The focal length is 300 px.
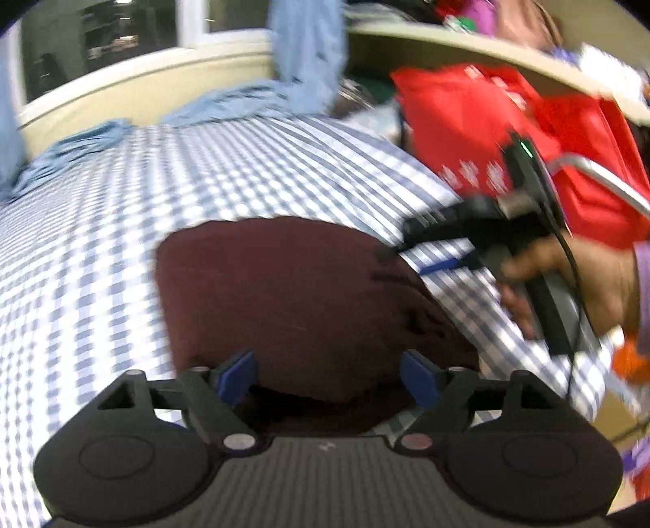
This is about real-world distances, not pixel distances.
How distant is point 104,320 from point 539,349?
57.6 cm

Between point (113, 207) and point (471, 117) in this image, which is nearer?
point (471, 117)

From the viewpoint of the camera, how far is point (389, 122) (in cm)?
78.0

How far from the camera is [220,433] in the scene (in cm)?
6.2

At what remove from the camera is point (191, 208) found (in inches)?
19.59

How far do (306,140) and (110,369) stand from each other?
67.7 cm

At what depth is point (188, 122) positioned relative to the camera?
88.3 cm

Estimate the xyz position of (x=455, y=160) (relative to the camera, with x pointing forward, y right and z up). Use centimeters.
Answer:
(52.4, 25.0, 24.1)

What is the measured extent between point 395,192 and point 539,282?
414mm

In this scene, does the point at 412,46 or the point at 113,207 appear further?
the point at 412,46

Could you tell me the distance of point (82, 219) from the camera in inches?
18.92

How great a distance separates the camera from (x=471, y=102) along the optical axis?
0.435 metres

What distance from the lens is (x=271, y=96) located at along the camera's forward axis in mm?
940

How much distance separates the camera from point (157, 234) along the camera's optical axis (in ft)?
1.458

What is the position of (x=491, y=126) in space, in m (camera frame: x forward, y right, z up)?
(0.418, 0.282, 0.270)

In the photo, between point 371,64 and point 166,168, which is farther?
point 371,64

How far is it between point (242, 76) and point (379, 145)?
0.781 metres

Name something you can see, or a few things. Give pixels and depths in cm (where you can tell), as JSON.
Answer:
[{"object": "blue-and-white checked bed sheet", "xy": [122, 228], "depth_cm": 45.7}, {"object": "red bag", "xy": [460, 122], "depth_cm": 46.3}, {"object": "dark maroon garment", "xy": [293, 293]}]
